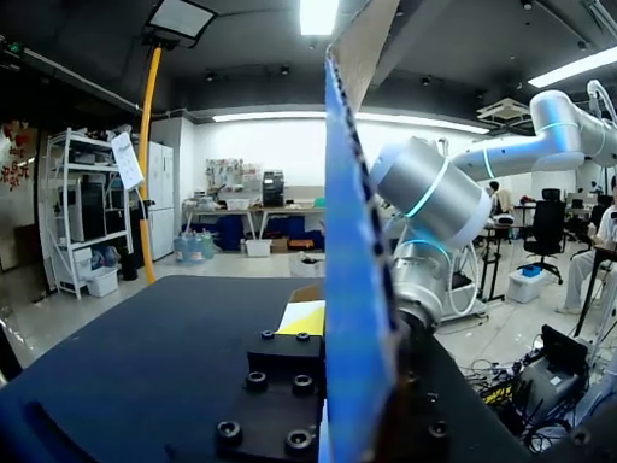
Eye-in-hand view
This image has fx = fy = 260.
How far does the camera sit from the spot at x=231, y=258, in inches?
153.7
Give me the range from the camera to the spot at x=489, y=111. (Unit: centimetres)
342.7
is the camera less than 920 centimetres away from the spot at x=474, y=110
yes
